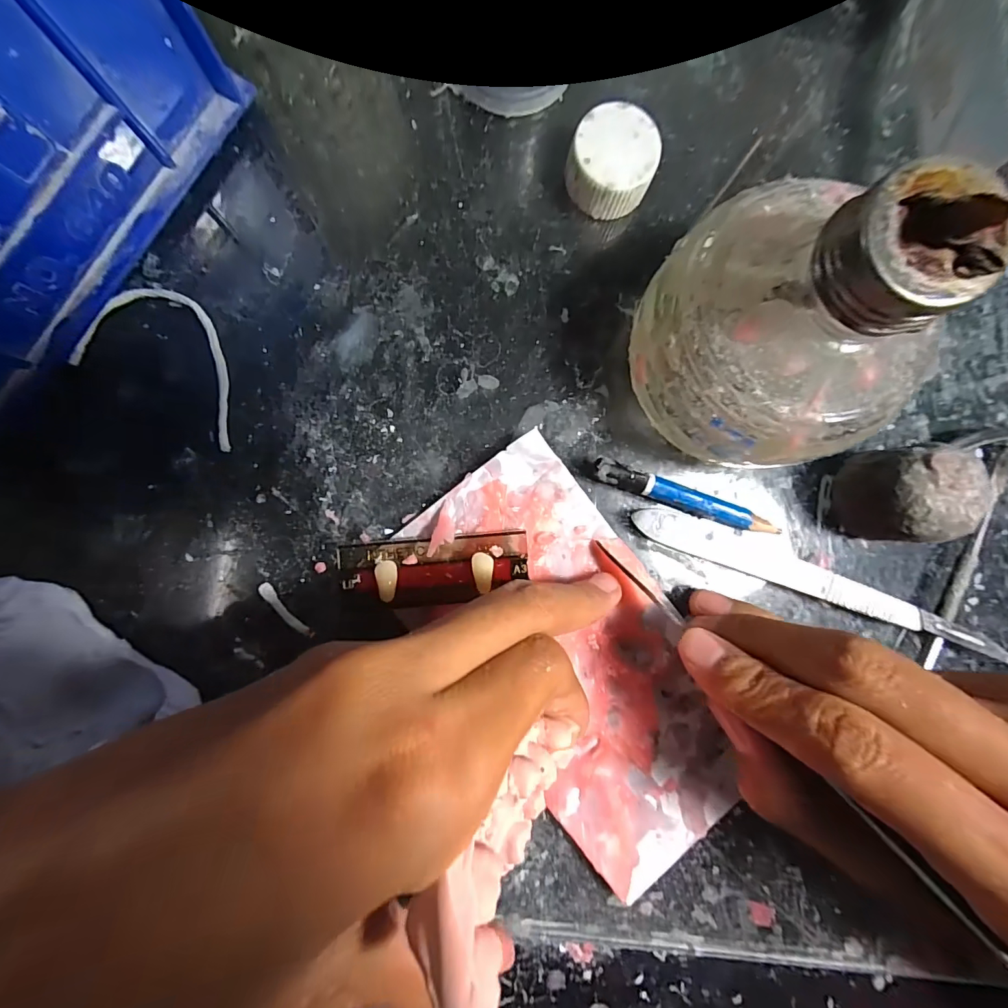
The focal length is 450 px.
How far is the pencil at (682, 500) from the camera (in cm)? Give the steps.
Opposite edges: (589, 465), (779, 532)
True size across the view: about 6.9 cm
Size in the image = sqrt((779 - 589)^2 + (532 - 465)^2) = 201 px
Distance from the camera = focal length * true size / size in the image = 450 * 6.9 / 201 = 15.4 cm
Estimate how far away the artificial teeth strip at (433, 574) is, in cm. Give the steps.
Opposite edges: (337, 578), (528, 563)
True size across the view: about 6.2 cm
Size in the image = sqrt((528 - 337)^2 + (578 - 563)^2) = 192 px
Distance from the camera = focal length * true size / size in the image = 450 * 6.2 / 192 = 14.5 cm
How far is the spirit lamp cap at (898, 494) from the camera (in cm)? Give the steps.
Opposite edges: (825, 497), (995, 497)
True size across the view: about 5.5 cm
Size in the image = 995 - 825 = 170 px
Distance from the camera = focal length * true size / size in the image = 450 * 5.5 / 170 = 14.6 cm
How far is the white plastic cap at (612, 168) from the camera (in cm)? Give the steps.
Opposite edges: (613, 101), (612, 220)
True size across the view: about 4.0 cm
Size in the image = sqrt((613 - 612)^2 + (220 - 101)^2) = 119 px
Distance from the camera = focal length * true size / size in the image = 450 * 4.0 / 119 = 15.1 cm
